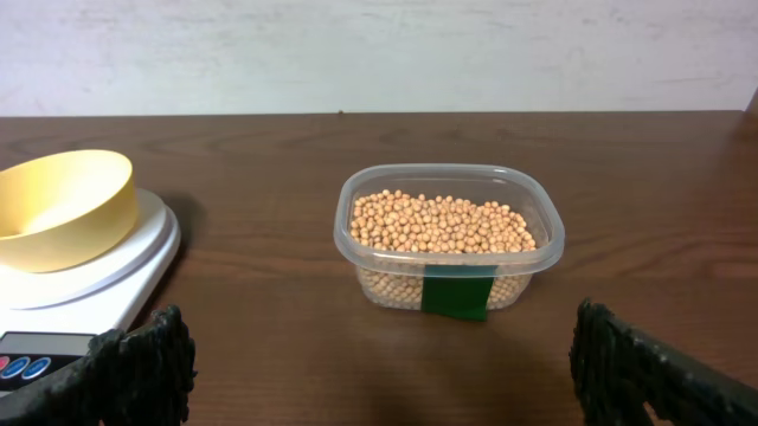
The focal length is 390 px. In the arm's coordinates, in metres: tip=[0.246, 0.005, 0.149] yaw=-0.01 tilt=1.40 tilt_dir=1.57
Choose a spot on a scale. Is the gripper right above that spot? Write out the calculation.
Scale: pixel (64, 305)
Going straight down, the gripper lands: below the image
Error right in the image ≈ -0.235 m
Error up in the image ≈ 0.132 m
Image right, in the arm's axes = (cos(yaw), sin(yaw)) = (cos(-0.01), sin(-0.01)) = (1.000, -0.010)
Image up, in the arm's axes = (-sin(yaw), cos(yaw)) = (0.010, 1.000)
Move = error right * image right + error up * image up = -0.235 * (1.000, -0.010) + 0.132 * (0.010, 1.000) = (-0.234, 0.134) m
New position = tip + move = (0.246, 0.005) + (-0.234, 0.134) = (0.012, 0.139) m
Length of the move = sqrt((-0.234)^2 + 0.134^2) = 0.270 m
Lined up (within 0.02 m)? 0.270 >= 0.02, so no
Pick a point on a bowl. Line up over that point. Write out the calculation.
Bowl: pixel (66, 191)
Going straight down, the gripper lands: below the image
Error right in the image ≈ -0.273 m
Error up in the image ≈ 0.222 m
Image right, in the arm's axes = (cos(yaw), sin(yaw)) = (cos(-0.01), sin(-0.01)) = (1.000, -0.010)
Image up, in the arm's axes = (-sin(yaw), cos(yaw)) = (0.010, 1.000)
Move = error right * image right + error up * image up = -0.273 * (1.000, -0.010) + 0.222 * (0.010, 1.000) = (-0.271, 0.225) m
New position = tip + move = (0.246, 0.005) + (-0.271, 0.225) = (-0.025, 0.230) m
Length of the move = sqrt((-0.271)^2 + 0.225^2) = 0.352 m
Lined up to begin with (within 0.02 m)? 0.352 >= 0.02, so no
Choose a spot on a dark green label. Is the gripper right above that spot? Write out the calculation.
Dark green label: pixel (454, 295)
Going straight down, the gripper lands: below the image
Error right in the image ≈ 0.050 m
Error up in the image ≈ 0.135 m
Image right, in the arm's axes = (cos(yaw), sin(yaw)) = (cos(-0.01), sin(-0.01)) = (1.000, -0.010)
Image up, in the arm's axes = (-sin(yaw), cos(yaw)) = (0.010, 1.000)
Move = error right * image right + error up * image up = 0.050 * (1.000, -0.010) + 0.135 * (0.010, 1.000) = (0.051, 0.135) m
New position = tip + move = (0.246, 0.005) + (0.051, 0.135) = (0.297, 0.140) m
Length of the move = sqrt(0.051^2 + 0.135^2) = 0.144 m
Lined up (within 0.02 m)? 0.144 >= 0.02, so no
